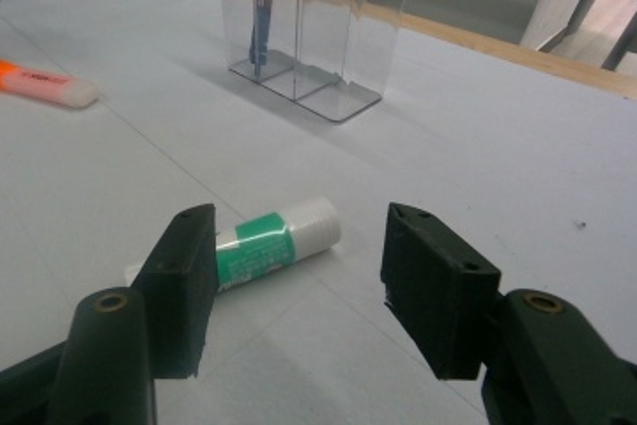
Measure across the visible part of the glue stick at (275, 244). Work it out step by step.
Physical span ≈ 2.5 cm
Endpoints: (264, 214), (283, 265)
Span in pixels = √((283 - 264)² + (265 - 214)²) = 54 px
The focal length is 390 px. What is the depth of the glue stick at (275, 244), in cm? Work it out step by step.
Distance from the camera = focal length × physical span / span in pixels = 390 × 2.5 / 54 = 18.1 cm
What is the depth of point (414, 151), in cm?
24.9
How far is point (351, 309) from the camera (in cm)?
17.0
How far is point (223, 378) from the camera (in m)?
0.149
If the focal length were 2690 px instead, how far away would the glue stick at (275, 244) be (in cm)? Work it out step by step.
Distance from the camera = focal length × physical span / span in pixels = 2690 × 2.5 / 54 = 124.5 cm
